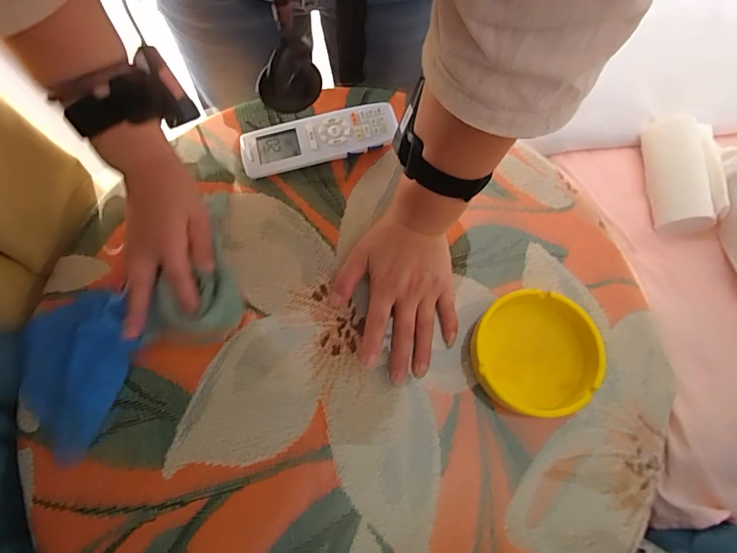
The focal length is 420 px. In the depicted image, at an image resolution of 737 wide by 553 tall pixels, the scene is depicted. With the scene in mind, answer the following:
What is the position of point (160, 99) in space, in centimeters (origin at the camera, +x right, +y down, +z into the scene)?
(-18.2, -15.5, 37.0)

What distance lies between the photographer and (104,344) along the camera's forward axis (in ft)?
1.17

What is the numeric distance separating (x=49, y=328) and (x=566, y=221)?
496mm

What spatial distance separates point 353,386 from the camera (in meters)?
0.37

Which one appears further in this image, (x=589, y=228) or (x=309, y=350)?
(x=589, y=228)

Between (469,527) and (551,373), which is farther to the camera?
(551,373)

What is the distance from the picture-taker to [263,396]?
0.37 metres

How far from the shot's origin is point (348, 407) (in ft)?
1.21

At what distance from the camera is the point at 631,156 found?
0.50 m

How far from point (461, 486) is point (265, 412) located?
6.90 inches

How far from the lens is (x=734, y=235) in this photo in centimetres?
43.6

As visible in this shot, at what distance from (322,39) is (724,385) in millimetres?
613

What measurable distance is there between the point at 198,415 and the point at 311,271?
0.526 ft

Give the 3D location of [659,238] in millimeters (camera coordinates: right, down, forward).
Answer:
(323, -42, 468)

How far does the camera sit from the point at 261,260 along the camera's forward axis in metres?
0.41

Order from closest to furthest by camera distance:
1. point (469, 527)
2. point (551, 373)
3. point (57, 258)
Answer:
1. point (469, 527)
2. point (551, 373)
3. point (57, 258)

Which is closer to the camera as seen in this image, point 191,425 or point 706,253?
point 191,425

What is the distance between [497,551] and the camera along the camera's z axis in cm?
33.1

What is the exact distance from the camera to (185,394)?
369mm

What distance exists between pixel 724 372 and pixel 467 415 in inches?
10.10

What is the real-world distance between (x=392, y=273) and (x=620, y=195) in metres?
0.32

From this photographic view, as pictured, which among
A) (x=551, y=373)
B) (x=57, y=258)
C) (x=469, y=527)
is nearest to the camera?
(x=469, y=527)

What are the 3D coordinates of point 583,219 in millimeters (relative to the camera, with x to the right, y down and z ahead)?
(219, -58, 429)
